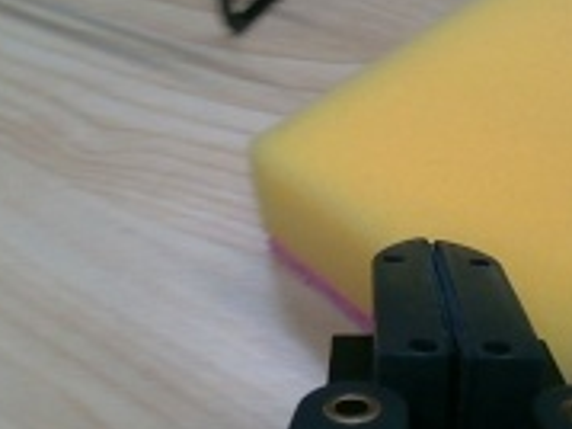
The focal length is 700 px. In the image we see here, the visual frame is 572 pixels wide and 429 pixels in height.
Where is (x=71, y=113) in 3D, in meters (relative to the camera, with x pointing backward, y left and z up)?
(-0.188, 0.054, 0.025)

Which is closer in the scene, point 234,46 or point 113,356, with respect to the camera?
point 113,356

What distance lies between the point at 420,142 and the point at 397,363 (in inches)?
2.12

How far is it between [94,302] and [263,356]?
0.125 feet

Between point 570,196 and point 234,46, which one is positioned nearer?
point 570,196

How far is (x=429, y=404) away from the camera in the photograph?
0.07 metres

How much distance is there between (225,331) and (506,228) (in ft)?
0.21

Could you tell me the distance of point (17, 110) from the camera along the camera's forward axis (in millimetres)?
190

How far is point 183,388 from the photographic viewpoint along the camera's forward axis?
13.2 cm

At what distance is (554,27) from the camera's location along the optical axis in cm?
14.0

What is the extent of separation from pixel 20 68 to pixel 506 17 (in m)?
0.13

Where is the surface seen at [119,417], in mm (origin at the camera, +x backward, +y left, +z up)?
(-130, 30, -37)

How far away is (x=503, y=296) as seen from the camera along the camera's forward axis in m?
0.08

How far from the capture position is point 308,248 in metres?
0.13

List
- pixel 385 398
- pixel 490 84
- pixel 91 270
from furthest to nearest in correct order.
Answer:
1. pixel 91 270
2. pixel 490 84
3. pixel 385 398

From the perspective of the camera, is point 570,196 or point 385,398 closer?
point 385,398

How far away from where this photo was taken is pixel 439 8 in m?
0.20

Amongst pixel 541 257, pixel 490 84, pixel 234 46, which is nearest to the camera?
pixel 541 257

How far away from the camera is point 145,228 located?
6.26 inches

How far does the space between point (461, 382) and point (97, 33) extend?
0.17m

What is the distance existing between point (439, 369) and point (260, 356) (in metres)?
0.07

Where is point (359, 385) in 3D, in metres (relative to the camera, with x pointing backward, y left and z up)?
(-0.073, -0.008, -0.018)

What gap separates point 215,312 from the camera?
0.467 feet
